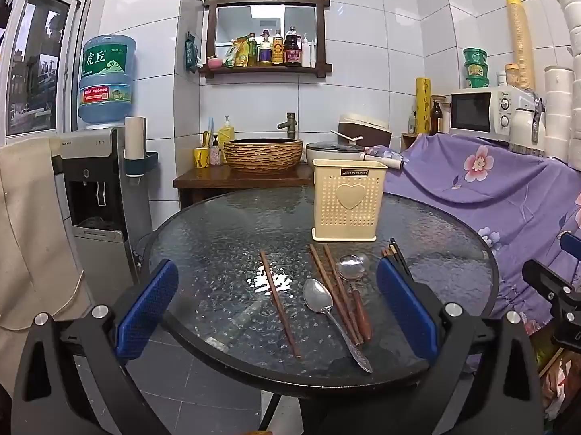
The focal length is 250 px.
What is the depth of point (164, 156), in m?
1.075
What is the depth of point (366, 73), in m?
1.386
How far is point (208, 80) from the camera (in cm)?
137.4
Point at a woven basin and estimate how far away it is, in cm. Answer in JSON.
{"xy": [262, 156], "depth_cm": 106.0}
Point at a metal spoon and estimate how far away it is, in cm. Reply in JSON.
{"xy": [318, 297], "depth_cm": 30.1}
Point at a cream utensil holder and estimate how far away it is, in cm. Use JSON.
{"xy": [349, 188], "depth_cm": 45.7}
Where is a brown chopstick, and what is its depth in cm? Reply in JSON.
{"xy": [313, 250], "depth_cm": 44.7}
